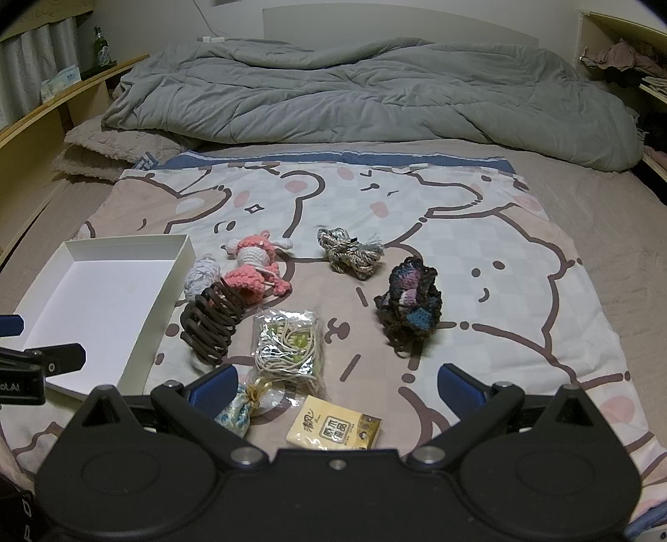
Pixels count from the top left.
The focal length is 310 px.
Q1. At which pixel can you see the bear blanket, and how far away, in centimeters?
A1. (480, 250), 44 centimeters

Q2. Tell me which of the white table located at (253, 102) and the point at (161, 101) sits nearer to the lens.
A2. I don't see the white table anywhere in the frame.

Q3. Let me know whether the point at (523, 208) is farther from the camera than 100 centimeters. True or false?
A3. False

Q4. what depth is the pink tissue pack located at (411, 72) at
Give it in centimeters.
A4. This photo doesn't show any pink tissue pack.

